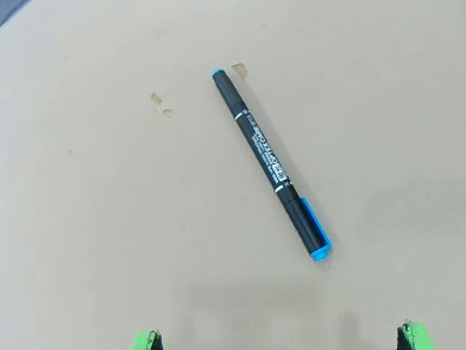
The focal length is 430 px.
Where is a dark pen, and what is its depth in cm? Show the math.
Position in the image: (272, 162)
Edge pixels: (221, 70), (325, 258)
Size in the image = √((325 − 221)² + (258 − 70)²) = 215 px
True size ≈ 13.1 cm
Depth = focal length × true size ÷ size in the image = 430 × 13.1 ÷ 215 = 26.2 cm
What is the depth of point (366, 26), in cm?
25.6
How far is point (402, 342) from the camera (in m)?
0.131
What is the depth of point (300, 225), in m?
0.240
